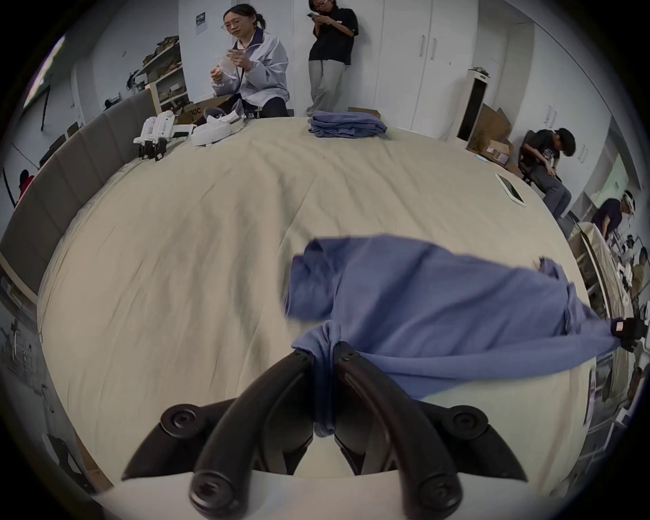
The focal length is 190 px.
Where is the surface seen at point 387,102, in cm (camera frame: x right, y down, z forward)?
(64.9, -166.6, 149.7)

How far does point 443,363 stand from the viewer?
0.437 ft

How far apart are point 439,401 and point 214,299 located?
0.270m

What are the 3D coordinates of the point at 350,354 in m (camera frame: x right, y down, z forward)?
(0.013, 0.048, 0.090)

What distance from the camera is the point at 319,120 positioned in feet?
1.459

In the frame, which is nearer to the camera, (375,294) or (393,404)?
(393,404)

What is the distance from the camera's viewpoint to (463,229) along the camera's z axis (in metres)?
0.278

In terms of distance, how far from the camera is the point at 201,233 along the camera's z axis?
10.13 inches

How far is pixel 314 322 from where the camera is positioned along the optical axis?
7.38 inches

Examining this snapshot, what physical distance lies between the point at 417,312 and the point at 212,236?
0.931 ft

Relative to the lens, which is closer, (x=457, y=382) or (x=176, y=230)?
(x=457, y=382)

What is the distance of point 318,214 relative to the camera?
0.914 feet

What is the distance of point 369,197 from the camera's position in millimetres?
308

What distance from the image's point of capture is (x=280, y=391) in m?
0.064

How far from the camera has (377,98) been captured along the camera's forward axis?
1493 mm

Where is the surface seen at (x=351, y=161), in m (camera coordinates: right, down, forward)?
(0.057, -0.214, 0.378)

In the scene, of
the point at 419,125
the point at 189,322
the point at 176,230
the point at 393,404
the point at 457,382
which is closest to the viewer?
the point at 393,404

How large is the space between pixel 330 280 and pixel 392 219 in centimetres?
15.1

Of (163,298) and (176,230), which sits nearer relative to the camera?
(163,298)

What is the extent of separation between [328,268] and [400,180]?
0.265m

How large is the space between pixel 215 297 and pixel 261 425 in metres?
0.190

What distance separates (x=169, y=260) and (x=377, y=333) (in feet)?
0.974

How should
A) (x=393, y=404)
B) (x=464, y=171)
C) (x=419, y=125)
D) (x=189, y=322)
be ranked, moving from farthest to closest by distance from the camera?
(x=419, y=125) > (x=464, y=171) > (x=189, y=322) > (x=393, y=404)
